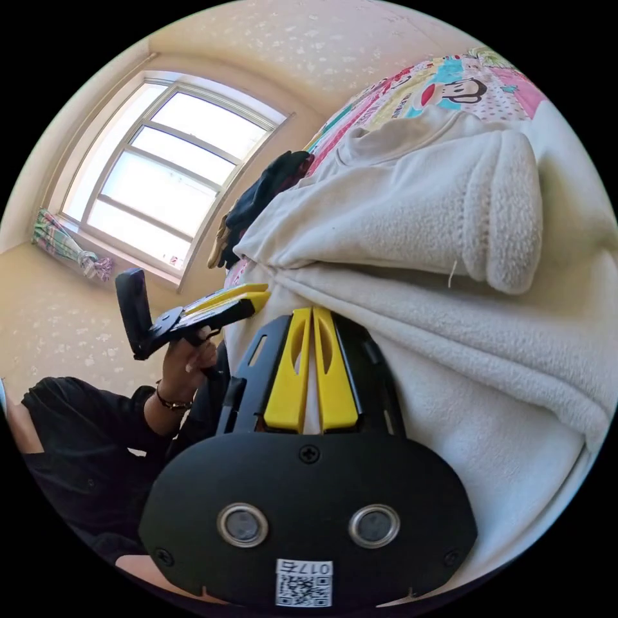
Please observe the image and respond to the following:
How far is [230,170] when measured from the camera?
3.875 feet

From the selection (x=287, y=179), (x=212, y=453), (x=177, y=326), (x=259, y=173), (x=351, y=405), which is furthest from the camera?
(x=259, y=173)

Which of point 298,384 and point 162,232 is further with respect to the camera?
point 162,232

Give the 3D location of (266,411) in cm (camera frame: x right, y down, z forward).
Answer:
(-1.7, 3.6, 6.2)

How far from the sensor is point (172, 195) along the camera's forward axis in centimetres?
110.5

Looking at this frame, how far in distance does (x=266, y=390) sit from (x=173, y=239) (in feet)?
6.089

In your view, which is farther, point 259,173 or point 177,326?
point 259,173

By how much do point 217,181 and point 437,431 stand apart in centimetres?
186.3

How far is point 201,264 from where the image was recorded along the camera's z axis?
130.4 cm

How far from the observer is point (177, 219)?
1206 millimetres

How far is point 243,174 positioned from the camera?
1108 mm

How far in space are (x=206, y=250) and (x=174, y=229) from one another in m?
0.429

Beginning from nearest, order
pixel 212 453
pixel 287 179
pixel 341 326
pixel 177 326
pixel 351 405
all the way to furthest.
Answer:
pixel 212 453, pixel 351 405, pixel 341 326, pixel 177 326, pixel 287 179

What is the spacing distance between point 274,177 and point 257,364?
21.22 inches

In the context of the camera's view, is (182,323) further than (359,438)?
Yes

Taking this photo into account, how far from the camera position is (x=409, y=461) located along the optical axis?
4.0 cm

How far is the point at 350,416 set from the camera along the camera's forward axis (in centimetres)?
6.0

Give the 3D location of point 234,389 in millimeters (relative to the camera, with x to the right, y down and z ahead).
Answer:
(-33, 31, 70)

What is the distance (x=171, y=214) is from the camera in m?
1.166

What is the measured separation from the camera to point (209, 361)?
0.801ft

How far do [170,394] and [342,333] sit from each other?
29.4 centimetres

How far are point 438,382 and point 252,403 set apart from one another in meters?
0.073

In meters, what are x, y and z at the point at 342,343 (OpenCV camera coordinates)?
(0.016, 0.014, 0.090)
